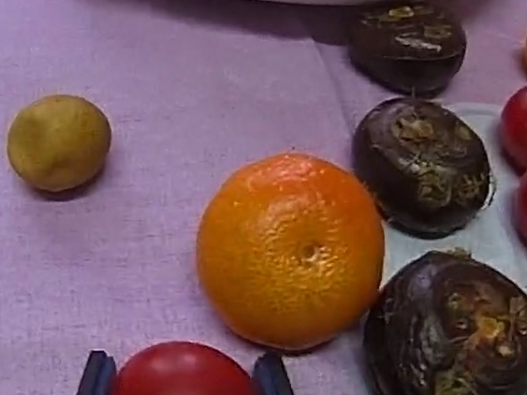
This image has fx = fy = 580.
Would the gripper, opening to 3 inches, be too small for the small olive-brown round fruit at pixel (62, 134)? Answer: No
Which horizontal direction should the small olive-brown round fruit at pixel (62, 134) be moved so that it is in the centre of the image, not off to one side? Answer: right
